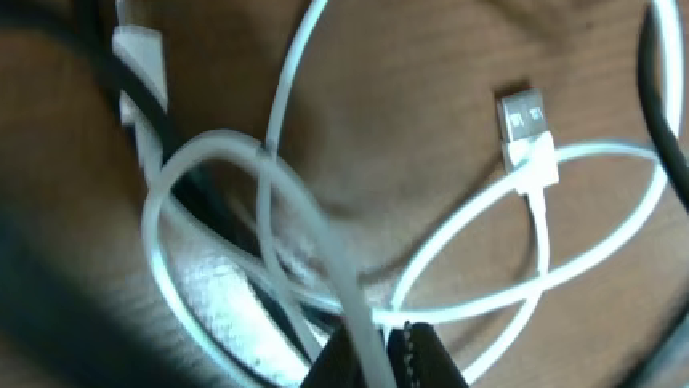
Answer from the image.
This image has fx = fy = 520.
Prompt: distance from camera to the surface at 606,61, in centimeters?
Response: Depth: 14.6 cm.

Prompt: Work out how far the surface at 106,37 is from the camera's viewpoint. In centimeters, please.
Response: The surface at 106,37 sits about 10.9 cm away.

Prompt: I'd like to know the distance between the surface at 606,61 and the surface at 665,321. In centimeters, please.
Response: It's about 9.9 cm.

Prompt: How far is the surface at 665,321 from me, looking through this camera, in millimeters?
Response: 180 mm, roughly.

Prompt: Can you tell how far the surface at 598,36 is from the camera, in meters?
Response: Maybe 0.143 m.

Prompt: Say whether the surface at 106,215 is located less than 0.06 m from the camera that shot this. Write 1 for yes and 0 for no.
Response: 0

